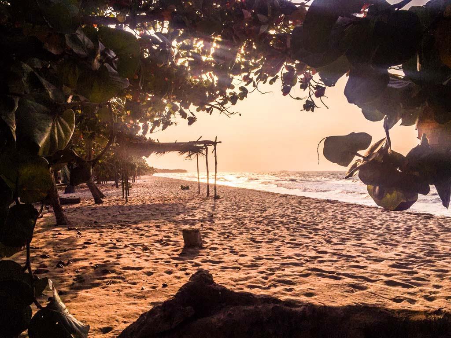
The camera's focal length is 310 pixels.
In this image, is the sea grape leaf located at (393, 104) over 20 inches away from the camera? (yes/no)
yes
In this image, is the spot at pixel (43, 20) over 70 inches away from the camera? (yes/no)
no
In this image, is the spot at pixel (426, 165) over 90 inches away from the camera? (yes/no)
no
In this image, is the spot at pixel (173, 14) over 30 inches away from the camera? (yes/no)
yes
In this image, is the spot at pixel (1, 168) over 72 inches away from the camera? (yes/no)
no
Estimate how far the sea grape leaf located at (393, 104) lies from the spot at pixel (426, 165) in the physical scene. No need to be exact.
about 9 inches
